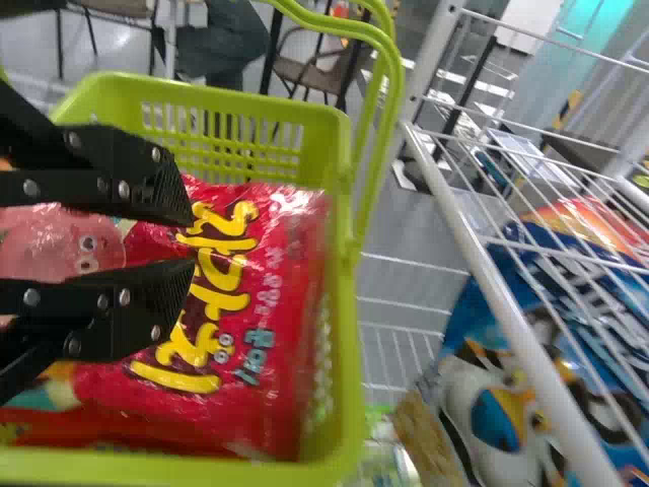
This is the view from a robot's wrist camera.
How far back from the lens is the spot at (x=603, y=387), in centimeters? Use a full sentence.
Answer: Along the camera's viewing axis, the spot at (x=603, y=387) is 26.7 centimeters out.
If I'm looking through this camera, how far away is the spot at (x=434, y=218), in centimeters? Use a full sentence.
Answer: The distance between the lens and the spot at (x=434, y=218) is 219.7 centimeters.
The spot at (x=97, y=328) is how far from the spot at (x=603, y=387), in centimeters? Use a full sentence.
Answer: The straight-line distance between the spot at (x=603, y=387) and the spot at (x=97, y=328) is 30.3 centimeters.
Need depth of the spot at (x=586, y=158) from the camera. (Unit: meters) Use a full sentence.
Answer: The camera sees the spot at (x=586, y=158) at a depth of 1.137 meters.
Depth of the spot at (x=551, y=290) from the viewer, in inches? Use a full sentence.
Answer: Measured from the camera, the spot at (x=551, y=290) is 13.0 inches away.
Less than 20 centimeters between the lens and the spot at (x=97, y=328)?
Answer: Yes
